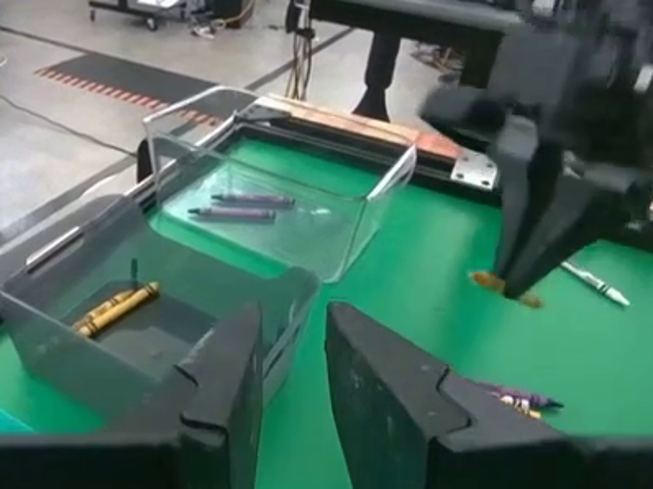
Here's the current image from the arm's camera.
Input: To slide the outer purple crayon at pixel (540, 401) until it touches the yellow crayon at pixel (123, 294), which way, left or right, must the outer purple crayon at pixel (540, 401) be pushed as seen in the image?
Output: left
Input: Scanning the photo from its right edge to its left, does the centre come before or after the outer purple crayon at pixel (540, 401)?
Output: after
Input: In image coordinates where y increases downward, which object has the smaller y value: the yellow crayon at pixel (123, 294) or the outer purple crayon at pixel (540, 401)?
Output: the yellow crayon
Input: Splitting the photo into two halves along a vertical line through the gripper, is the yellow crayon at pixel (123, 294) missing from the left or right part?
Output: right
